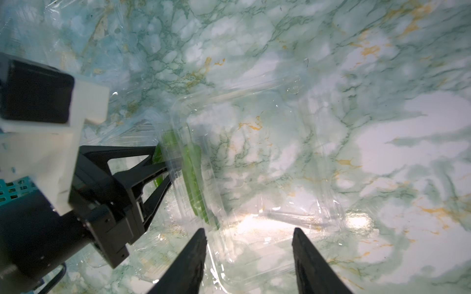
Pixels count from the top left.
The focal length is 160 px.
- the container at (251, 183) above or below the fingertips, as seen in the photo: above
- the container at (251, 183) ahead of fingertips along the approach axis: 4 inches
